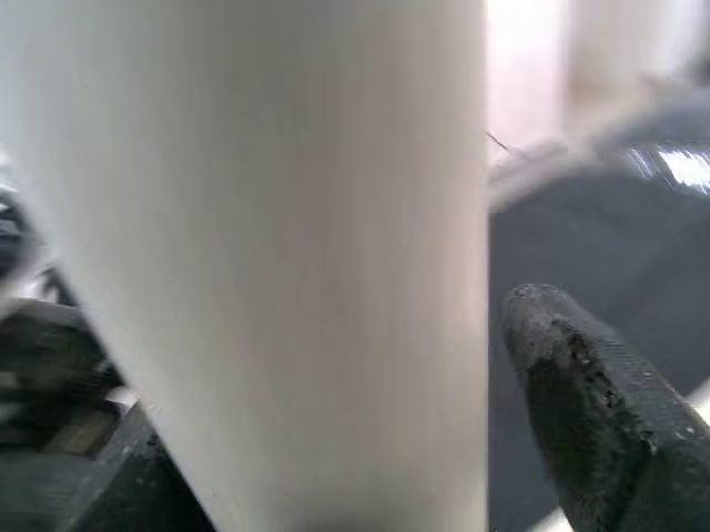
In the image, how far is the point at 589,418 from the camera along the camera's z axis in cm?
6.4

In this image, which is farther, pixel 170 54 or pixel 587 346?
pixel 587 346

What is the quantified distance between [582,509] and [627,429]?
16 mm

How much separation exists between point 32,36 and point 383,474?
0.063 m

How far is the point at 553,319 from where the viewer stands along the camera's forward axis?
76mm

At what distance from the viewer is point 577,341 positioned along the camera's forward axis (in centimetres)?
6.9

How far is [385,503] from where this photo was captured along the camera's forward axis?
6.3 cm

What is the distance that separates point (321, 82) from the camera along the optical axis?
1.86 inches

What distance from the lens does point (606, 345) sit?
0.069m

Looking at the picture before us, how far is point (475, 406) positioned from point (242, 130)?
0.050 meters

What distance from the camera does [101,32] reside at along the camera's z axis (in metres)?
0.041

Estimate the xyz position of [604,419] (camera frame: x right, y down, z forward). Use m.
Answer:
(0.034, 0.021, 0.062)

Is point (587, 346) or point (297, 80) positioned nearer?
point (297, 80)

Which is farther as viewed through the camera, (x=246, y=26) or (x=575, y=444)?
(x=575, y=444)

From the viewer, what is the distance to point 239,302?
2.12 inches

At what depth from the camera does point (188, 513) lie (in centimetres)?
6.3

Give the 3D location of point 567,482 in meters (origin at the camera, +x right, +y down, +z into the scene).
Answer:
(0.033, 0.033, 0.069)

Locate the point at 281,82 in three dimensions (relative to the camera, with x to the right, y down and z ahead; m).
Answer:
(-0.007, -0.018, 0.046)

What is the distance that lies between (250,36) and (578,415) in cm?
6.5
